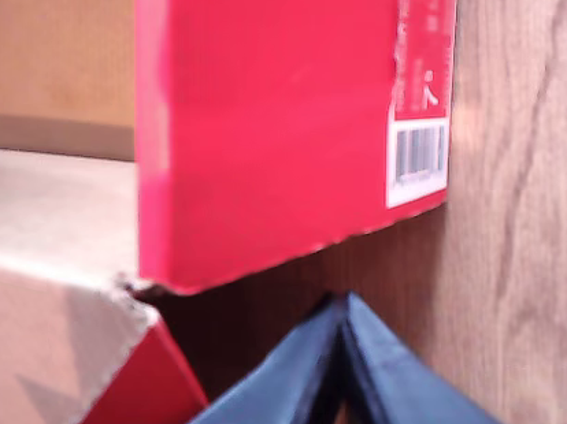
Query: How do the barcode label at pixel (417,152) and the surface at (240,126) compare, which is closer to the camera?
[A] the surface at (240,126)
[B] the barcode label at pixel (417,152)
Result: [A]
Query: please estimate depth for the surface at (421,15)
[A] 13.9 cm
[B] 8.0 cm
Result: [A]
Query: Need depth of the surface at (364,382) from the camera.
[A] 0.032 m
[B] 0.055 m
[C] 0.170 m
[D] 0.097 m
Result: [D]
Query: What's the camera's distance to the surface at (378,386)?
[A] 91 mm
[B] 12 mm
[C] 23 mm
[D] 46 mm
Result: [A]
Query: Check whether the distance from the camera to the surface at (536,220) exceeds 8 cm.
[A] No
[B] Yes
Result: [B]
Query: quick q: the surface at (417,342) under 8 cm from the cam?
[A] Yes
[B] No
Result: [B]
